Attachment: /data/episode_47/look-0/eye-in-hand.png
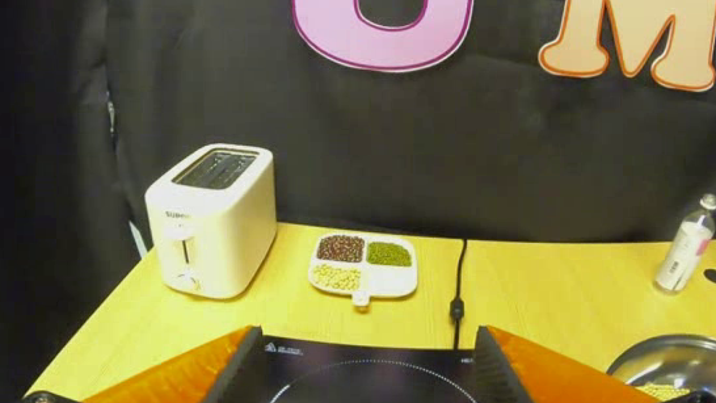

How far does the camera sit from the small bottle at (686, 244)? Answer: ~48.1 centimetres
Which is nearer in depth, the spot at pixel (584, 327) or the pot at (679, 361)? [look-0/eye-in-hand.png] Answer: the pot at (679, 361)
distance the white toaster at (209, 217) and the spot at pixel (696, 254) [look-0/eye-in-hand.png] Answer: ~67.2 centimetres
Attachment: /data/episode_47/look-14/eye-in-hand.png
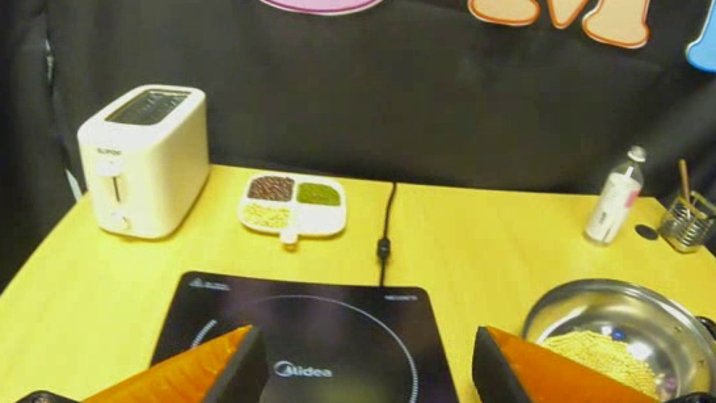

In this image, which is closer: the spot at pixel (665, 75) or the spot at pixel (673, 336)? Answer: the spot at pixel (673, 336)
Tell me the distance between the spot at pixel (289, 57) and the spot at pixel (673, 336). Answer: ~70.2 centimetres
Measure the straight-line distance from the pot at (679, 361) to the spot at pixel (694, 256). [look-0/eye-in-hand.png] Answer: ~21.6 centimetres
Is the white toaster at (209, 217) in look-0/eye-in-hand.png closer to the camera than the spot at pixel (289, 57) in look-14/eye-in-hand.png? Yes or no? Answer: yes
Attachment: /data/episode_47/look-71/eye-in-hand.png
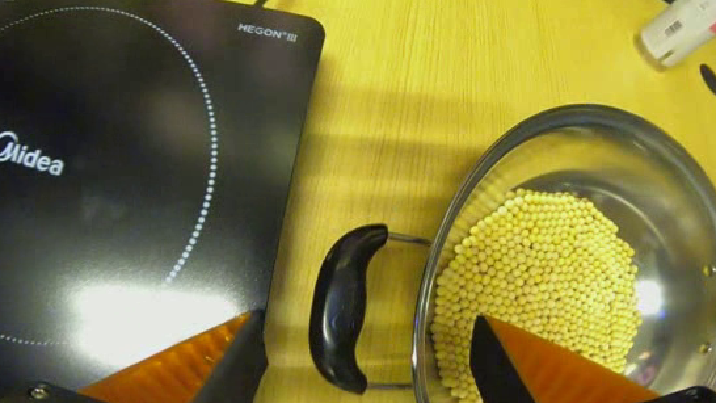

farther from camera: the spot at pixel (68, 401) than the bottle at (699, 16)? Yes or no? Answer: no
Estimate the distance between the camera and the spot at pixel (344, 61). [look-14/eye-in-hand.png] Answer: ~59.7 centimetres
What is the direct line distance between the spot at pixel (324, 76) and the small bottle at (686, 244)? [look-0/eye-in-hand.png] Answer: ~62.2 centimetres
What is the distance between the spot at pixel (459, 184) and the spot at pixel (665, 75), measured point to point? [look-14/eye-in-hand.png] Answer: ~45.1 centimetres
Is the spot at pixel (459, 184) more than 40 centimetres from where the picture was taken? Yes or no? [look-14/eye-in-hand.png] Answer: yes
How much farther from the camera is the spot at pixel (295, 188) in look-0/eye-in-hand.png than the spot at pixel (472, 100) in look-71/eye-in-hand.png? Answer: 41.3 centimetres
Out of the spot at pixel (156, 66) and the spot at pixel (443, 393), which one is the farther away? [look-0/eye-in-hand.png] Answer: the spot at pixel (156, 66)
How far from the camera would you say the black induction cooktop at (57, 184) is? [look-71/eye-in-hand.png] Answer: ~15.0 centimetres
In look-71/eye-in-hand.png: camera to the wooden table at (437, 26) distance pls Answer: ~29.4 centimetres
